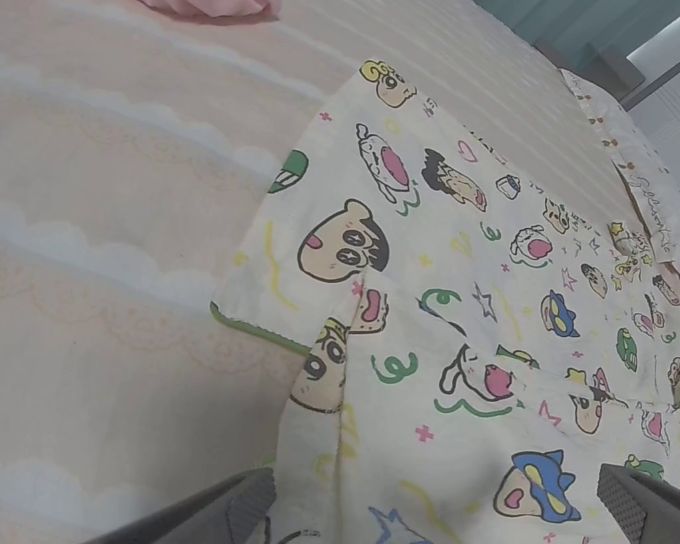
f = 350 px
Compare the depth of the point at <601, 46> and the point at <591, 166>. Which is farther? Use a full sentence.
Comparing the point at <591, 166> and the point at <601, 46>, the more distant object is the point at <601, 46>.
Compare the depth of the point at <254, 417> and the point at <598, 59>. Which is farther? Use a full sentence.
Comparing the point at <598, 59> and the point at <254, 417>, the more distant object is the point at <598, 59>.
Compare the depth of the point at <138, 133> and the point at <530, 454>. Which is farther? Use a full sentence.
Comparing the point at <530, 454> and the point at <138, 133>, the more distant object is the point at <138, 133>.
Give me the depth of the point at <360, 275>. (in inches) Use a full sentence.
Looking through the camera, the point at <360, 275> is about 6.3 inches away.
